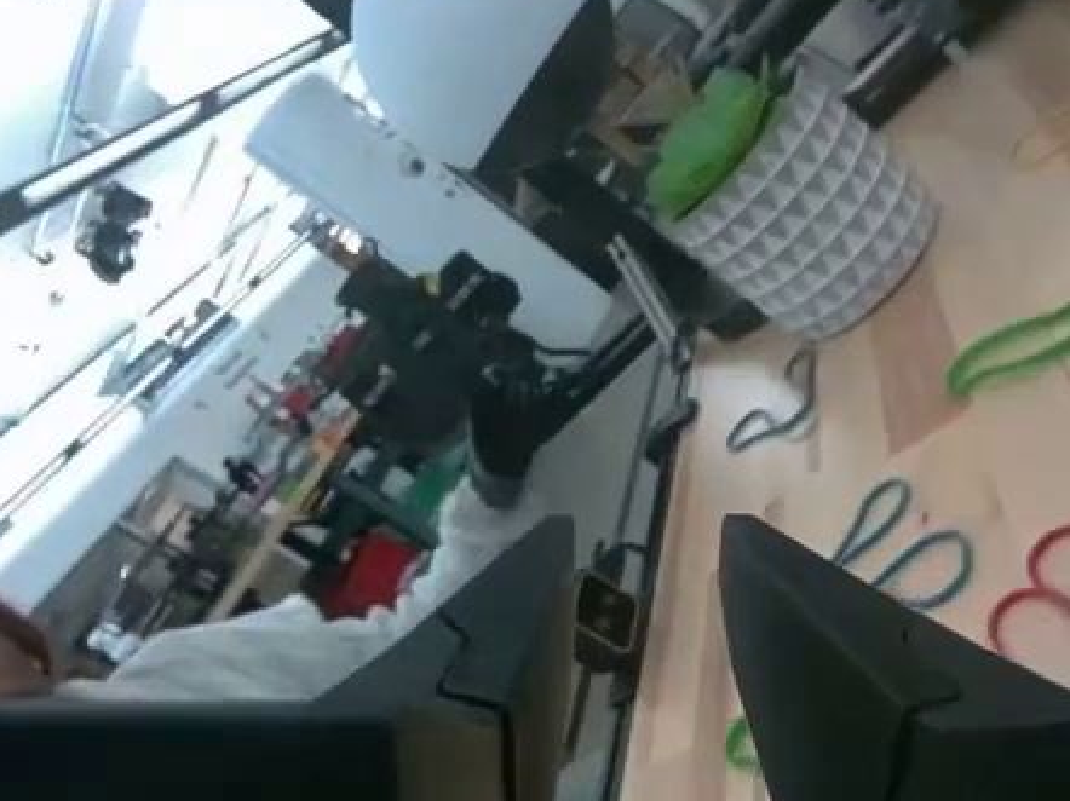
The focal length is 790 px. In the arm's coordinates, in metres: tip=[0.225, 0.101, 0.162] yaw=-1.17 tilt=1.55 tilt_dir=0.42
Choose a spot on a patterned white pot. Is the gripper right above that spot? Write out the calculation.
Patterned white pot: pixel (817, 223)
Spot straight below the gripper: below the picture
Gap right in the picture: about 0.075 m
Gap up in the picture: about 0.381 m
Picture right, in the arm's axes = (cos(yaw), sin(yaw)) = (cos(-1.17), sin(-1.17)) = (0.390, -0.921)
Picture up, in the arm's axes = (-sin(yaw), cos(yaw)) = (0.921, 0.390)
Move = gap right * picture right + gap up * picture up = 0.075 * (0.390, -0.921) + 0.381 * (0.921, 0.390) = (0.380, 0.080) m
New position = tip + move = (0.225, 0.101) + (0.380, 0.080) = (0.605, 0.181) m
Distance to move = sqrt(0.380^2 + 0.080^2) = 0.388 m
Lined up (within 0.02 m)? 0.388 >= 0.02, so no
